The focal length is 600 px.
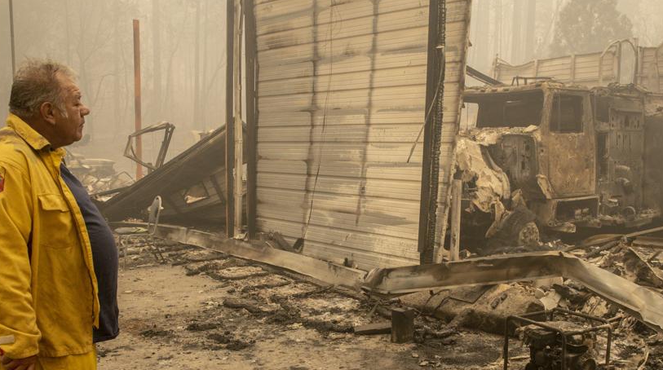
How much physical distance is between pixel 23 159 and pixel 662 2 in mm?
58697

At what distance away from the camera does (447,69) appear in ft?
20.5

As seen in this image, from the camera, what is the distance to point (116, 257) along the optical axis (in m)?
2.33

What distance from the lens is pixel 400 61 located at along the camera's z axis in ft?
21.4

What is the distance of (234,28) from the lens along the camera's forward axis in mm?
8513

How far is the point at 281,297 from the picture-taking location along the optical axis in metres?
6.27

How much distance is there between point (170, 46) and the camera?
1915 inches

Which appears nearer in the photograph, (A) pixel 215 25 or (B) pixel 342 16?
(B) pixel 342 16

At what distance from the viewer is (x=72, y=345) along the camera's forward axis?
206 centimetres

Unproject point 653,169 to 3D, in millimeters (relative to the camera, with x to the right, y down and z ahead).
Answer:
(5702, -279, 10409)

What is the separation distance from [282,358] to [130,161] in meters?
28.7

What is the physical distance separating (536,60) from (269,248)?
11654 millimetres

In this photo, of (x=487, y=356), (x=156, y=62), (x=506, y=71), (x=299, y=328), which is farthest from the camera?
(x=156, y=62)

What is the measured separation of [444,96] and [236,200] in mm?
3639

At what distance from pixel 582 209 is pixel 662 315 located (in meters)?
5.44

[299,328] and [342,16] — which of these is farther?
[342,16]

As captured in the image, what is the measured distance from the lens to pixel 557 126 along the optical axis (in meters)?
8.76

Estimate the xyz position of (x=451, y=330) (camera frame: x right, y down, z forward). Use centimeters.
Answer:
(104, 126, 505)

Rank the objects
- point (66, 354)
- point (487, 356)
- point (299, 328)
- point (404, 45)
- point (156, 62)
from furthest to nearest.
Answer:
point (156, 62) > point (404, 45) > point (299, 328) > point (487, 356) > point (66, 354)

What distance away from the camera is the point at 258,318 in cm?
559

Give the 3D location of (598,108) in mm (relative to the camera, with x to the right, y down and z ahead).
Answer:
(4276, -1216, 9521)

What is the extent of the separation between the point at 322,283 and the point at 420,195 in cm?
143

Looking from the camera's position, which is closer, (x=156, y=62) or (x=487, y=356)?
(x=487, y=356)
